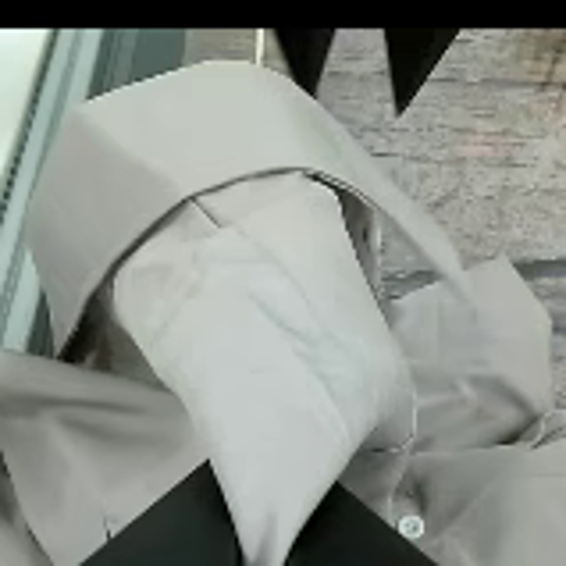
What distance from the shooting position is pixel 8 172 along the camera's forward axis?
1.885 feet

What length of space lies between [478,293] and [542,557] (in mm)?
168

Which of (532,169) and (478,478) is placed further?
(532,169)

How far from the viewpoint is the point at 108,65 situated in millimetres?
683

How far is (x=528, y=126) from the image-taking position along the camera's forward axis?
66.2 cm

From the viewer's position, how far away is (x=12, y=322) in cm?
48.1

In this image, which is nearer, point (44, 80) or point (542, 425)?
point (542, 425)

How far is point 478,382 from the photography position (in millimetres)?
450

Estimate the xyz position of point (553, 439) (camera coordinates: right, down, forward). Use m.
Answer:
(0.142, 0.082, 0.427)

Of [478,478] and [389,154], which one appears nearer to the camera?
[478,478]

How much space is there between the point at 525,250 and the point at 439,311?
10.7 cm

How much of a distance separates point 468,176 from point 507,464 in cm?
27.1

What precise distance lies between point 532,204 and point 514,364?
0.171m

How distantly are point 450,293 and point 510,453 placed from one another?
0.394ft

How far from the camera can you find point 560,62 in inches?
28.92

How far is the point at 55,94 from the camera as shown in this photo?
64.7cm

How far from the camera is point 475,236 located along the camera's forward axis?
565mm

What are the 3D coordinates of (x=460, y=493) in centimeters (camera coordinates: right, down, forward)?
(8.7, 10.2, 39.3)

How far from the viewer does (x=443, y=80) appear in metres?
0.706

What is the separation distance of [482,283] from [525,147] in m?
0.183

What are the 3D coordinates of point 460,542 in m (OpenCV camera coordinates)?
(0.085, 0.124, 0.382)
